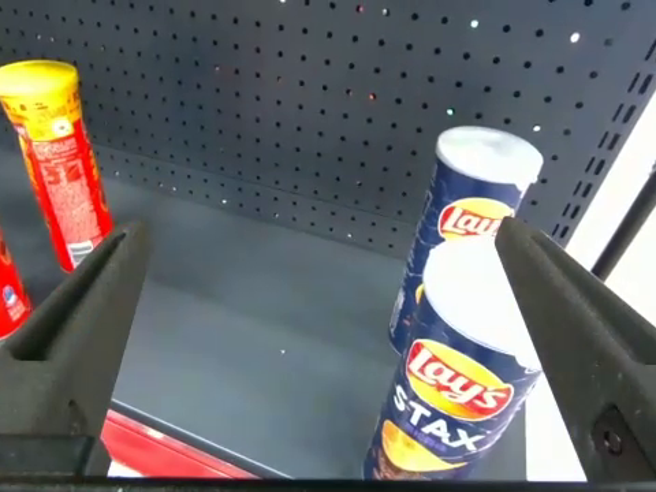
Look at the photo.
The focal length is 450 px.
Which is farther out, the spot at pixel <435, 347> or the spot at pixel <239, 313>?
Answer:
The spot at pixel <239, 313>
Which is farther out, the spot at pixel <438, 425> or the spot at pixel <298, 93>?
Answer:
The spot at pixel <298, 93>
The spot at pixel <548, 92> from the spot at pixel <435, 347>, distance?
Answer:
29.8 cm
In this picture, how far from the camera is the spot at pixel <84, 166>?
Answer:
39.2 cm
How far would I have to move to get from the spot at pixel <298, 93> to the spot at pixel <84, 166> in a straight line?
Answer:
22.3 cm
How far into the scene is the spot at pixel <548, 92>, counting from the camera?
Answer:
39.6 cm
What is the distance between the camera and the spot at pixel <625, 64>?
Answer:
37.0 cm
